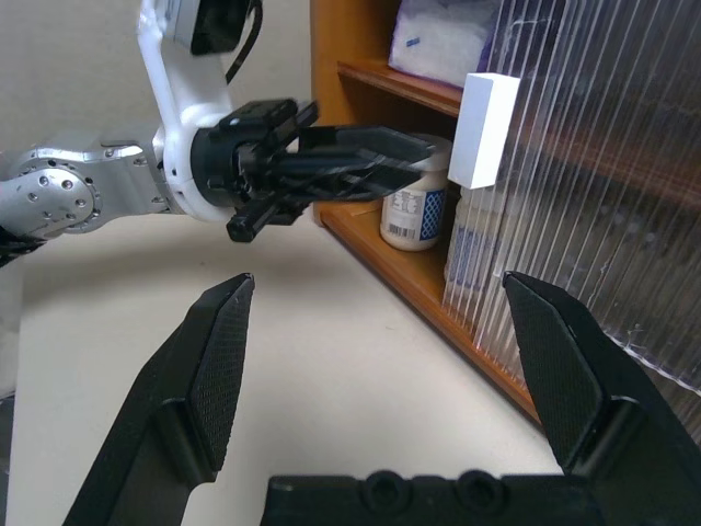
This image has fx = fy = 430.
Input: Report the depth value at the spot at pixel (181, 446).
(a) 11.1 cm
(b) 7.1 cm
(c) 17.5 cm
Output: b
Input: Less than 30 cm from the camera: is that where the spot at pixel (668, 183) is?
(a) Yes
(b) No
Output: a
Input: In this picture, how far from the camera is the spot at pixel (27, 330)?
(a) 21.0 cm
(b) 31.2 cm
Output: b
